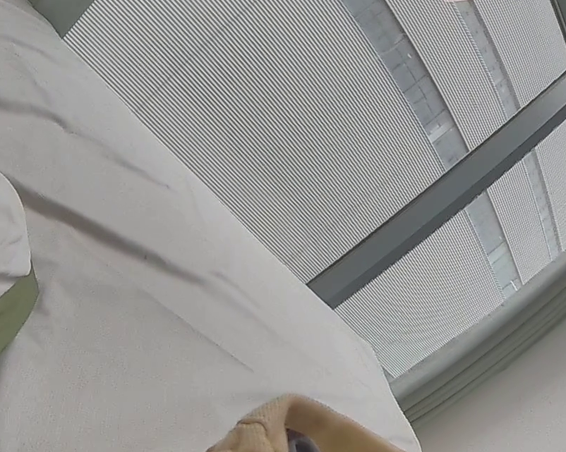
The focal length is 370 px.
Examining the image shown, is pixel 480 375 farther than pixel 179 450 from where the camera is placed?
Yes

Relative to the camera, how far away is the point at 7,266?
263 mm

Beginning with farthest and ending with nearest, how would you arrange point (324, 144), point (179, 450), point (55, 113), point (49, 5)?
point (324, 144), point (49, 5), point (55, 113), point (179, 450)

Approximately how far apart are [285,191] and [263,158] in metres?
0.155

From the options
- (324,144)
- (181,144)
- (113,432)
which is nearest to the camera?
(113,432)

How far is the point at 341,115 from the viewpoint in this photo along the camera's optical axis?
1271 millimetres

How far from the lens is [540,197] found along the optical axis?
1544mm

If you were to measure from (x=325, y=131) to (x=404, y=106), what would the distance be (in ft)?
1.064

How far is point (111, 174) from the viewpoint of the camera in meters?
0.597

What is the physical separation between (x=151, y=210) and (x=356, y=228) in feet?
3.337

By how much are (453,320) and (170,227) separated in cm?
159.6

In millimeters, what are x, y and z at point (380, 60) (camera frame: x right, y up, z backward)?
(343, 582, -1211)

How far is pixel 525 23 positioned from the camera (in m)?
1.255

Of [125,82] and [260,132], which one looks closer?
[125,82]

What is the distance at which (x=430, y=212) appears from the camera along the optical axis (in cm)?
142.8

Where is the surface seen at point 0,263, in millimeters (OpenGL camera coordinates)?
(-238, -29, -256)

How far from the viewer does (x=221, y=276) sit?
0.726m

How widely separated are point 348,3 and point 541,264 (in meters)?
1.624

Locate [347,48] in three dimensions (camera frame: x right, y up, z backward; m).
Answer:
(0.222, 0.602, -1.169)

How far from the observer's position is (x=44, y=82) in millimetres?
584

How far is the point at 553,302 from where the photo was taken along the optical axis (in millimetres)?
1680

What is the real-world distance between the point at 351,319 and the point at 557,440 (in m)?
1.267

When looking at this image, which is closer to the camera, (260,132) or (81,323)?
(81,323)
